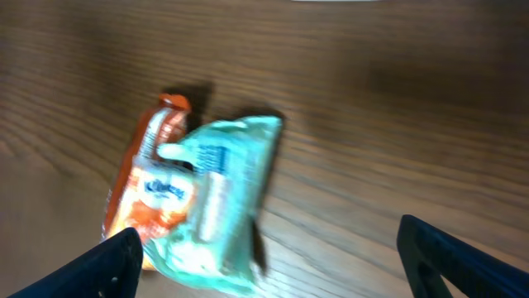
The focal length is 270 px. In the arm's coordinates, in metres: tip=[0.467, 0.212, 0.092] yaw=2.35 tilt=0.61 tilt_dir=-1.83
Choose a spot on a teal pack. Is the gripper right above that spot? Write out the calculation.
Teal pack: pixel (201, 256)
Spot straight below the gripper: (309, 210)
Gap right in the picture ≈ -0.058 m
Gap up in the picture ≈ -0.024 m
Picture right, in the arm's axes = (cos(yaw), sin(yaw)) = (cos(2.35), sin(2.35)) = (-0.703, 0.711)
Picture up, in the arm's axes = (-sin(yaw), cos(yaw)) = (-0.711, -0.703)
Move = gap right · picture right + gap up · picture up = -0.058 · (-0.703, 0.711) + (-0.024) · (-0.711, -0.703) = (0.058, -0.024) m
Goal = tip + move = (0.467, 0.212) + (0.058, -0.024) = (0.525, 0.188) m
Length of the move = √(0.058² + (-0.024)²) = 0.063 m
Lined up (within 0.02 m)? 0.063 ≥ 0.02, so no
